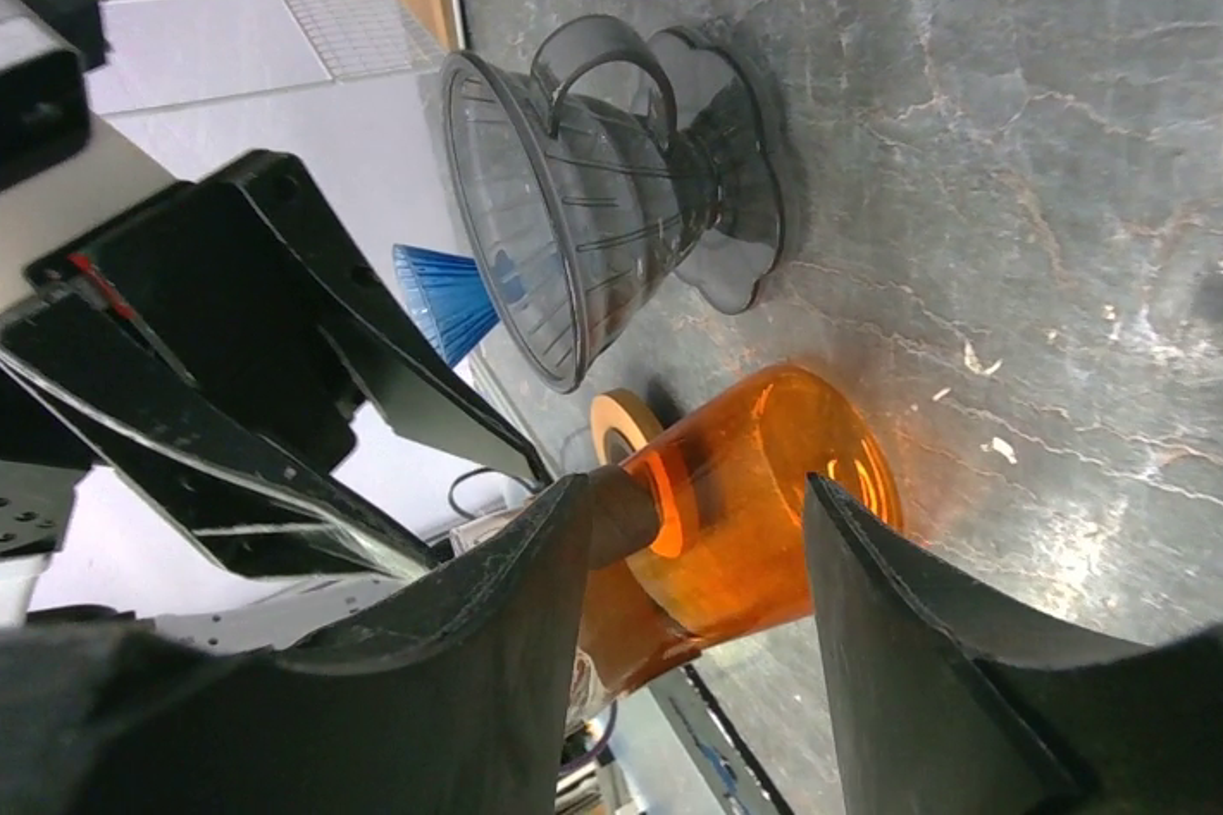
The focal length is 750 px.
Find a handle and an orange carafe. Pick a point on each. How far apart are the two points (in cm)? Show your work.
Handle: at (593, 40), depth: about 17.9 cm
Orange carafe: at (705, 590), depth: about 22.0 cm
Offset in the image plane: about 14.6 cm
Depth offset = 22.0 - 17.9 = 4.1 cm
Straight-line distance = sqrt(offset in the image plane^2 + depth offset^2) = sqrt(14.6^2 + 4.1^2) = 15.2 cm
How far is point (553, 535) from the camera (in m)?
0.111
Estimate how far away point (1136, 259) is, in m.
0.147
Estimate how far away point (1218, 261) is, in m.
0.134
